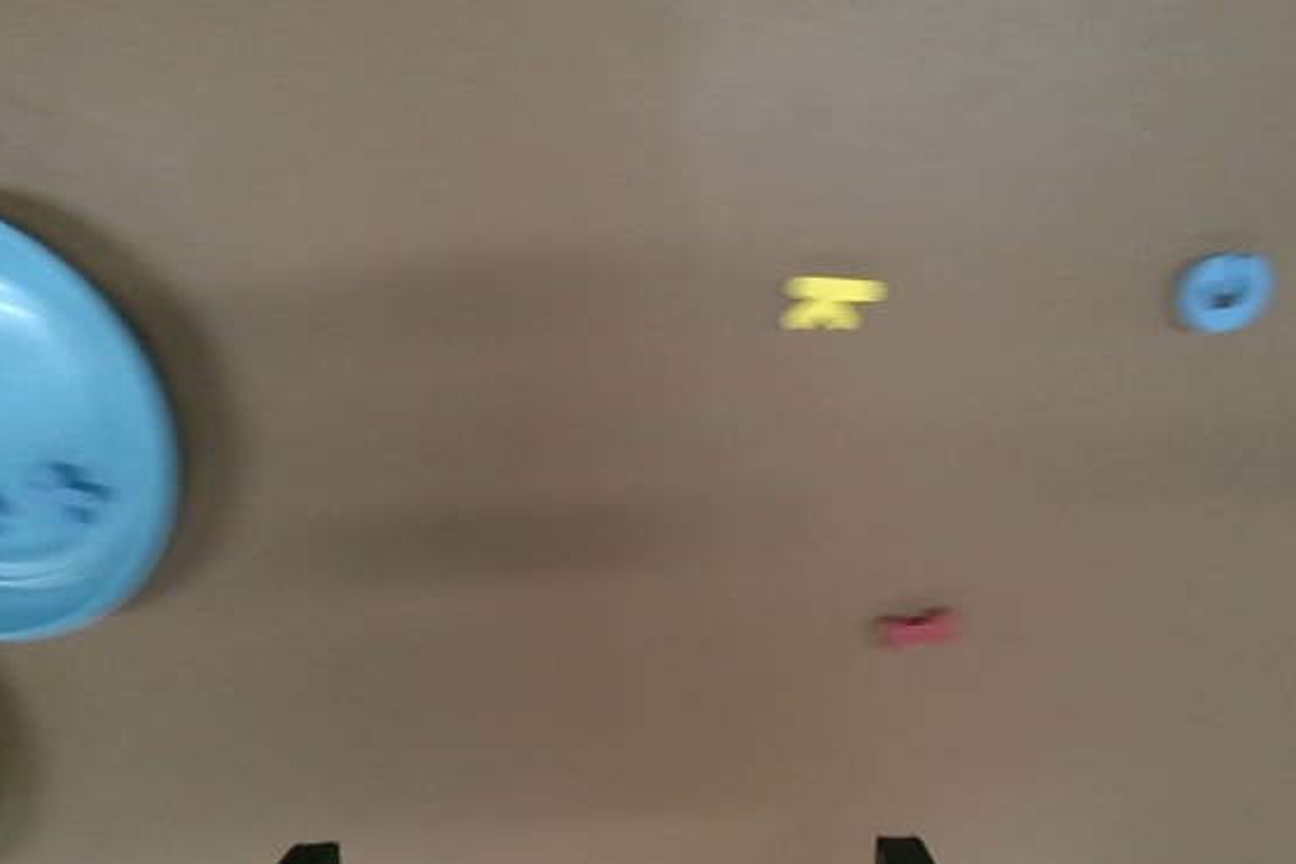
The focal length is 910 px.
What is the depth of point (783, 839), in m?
0.484
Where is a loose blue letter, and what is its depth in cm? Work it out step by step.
Pixel: (1222, 290)
Edge pixels: (1175, 293), (1271, 293)
Size in the image = 1271 - 1175 = 96 px
Actual size ~ 3.8 cm
Distance = focal length * actual size / size in the image = 910 * 3.8 / 96 = 36.0 cm
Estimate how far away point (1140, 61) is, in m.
0.344
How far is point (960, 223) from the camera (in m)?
0.367
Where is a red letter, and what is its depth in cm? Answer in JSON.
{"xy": [914, 629], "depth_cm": 43.0}
